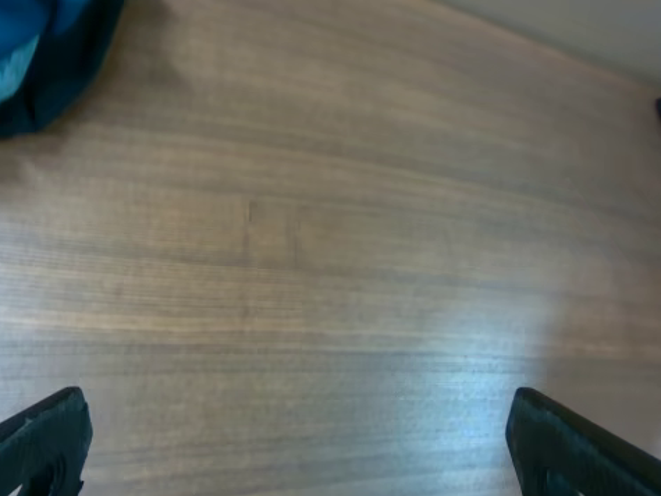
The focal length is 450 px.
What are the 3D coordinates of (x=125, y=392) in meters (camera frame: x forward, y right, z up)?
(0.234, -0.110, -0.077)

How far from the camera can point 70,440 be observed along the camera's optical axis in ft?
0.277

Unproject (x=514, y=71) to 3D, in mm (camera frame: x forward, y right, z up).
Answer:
(516, 204, 197)

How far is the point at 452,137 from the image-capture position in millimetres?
429

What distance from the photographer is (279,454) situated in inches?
10.09

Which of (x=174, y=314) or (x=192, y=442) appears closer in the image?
(x=192, y=442)

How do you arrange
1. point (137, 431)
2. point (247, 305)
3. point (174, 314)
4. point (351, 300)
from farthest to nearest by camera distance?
1. point (351, 300)
2. point (247, 305)
3. point (174, 314)
4. point (137, 431)

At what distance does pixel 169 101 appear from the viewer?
1.025 ft

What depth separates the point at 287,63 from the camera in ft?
1.229

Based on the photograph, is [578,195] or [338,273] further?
[578,195]

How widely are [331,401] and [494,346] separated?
5.78 inches

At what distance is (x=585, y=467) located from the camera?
7.3 centimetres

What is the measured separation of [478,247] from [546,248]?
82 millimetres

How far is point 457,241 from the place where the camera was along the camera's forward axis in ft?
1.246

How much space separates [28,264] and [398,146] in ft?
0.949

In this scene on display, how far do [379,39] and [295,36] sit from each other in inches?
3.60

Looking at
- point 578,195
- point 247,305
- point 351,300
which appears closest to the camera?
point 247,305

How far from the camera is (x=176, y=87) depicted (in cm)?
31.9

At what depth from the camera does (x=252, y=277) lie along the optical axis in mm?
290

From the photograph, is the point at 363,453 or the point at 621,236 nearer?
the point at 363,453

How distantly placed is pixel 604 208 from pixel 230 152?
1.310 ft

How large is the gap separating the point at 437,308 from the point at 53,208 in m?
0.268

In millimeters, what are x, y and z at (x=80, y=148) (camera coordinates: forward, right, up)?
(272, -156, 62)
